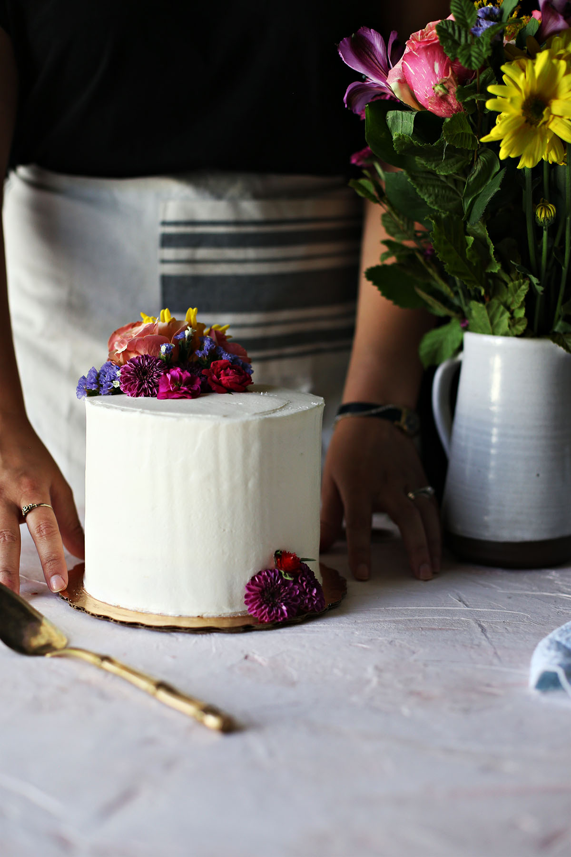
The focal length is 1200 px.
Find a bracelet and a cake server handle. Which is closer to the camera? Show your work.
Bracelet: at (383, 414), depth ~ 101.2 cm
Cake server handle: at (154, 689), depth ~ 68.5 cm
Compare the depths: 68.5 < 101.2
Closer to the camera: cake server handle
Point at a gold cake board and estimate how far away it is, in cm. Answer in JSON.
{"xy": [192, 621], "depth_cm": 78.0}
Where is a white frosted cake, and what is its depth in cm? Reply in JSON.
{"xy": [199, 496], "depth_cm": 77.2}
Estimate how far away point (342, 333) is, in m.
1.214
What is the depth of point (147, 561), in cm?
78.7
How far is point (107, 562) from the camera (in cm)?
80.7
